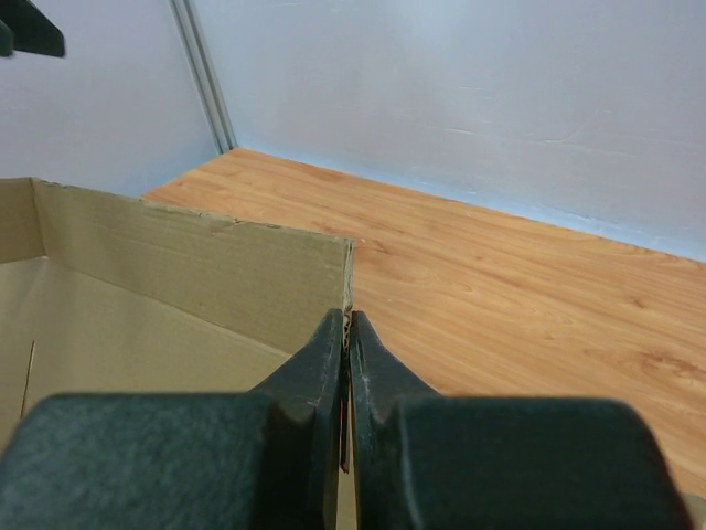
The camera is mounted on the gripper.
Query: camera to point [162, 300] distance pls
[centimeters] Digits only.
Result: 23.2
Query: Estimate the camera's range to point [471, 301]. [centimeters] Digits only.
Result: 41.5
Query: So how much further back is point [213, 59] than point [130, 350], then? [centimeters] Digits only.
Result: 53.8
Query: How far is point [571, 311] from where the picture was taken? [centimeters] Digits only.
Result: 38.6
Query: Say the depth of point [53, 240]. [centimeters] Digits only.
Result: 28.4
